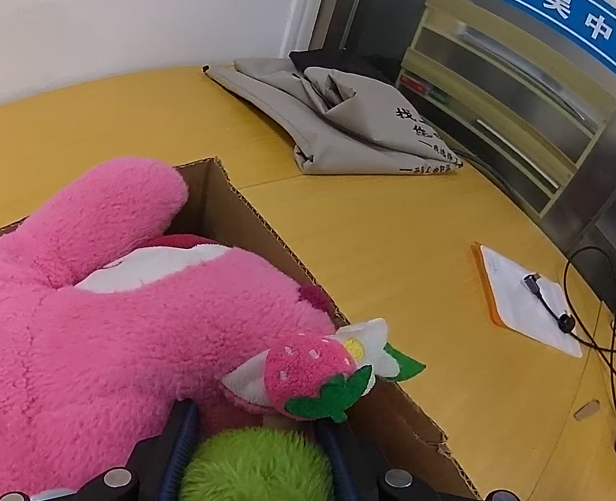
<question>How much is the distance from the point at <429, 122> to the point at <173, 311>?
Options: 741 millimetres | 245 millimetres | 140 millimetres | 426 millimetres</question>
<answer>741 millimetres</answer>
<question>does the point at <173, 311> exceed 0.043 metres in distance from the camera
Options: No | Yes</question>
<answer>Yes</answer>
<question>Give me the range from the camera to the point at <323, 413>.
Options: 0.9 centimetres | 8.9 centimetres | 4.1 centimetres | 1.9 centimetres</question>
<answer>8.9 centimetres</answer>
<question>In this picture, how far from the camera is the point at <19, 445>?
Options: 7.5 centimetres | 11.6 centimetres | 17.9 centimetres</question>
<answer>7.5 centimetres</answer>
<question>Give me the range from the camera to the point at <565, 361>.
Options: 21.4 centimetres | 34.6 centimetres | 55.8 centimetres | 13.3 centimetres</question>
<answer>34.6 centimetres</answer>
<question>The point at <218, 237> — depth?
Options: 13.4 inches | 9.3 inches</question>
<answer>9.3 inches</answer>
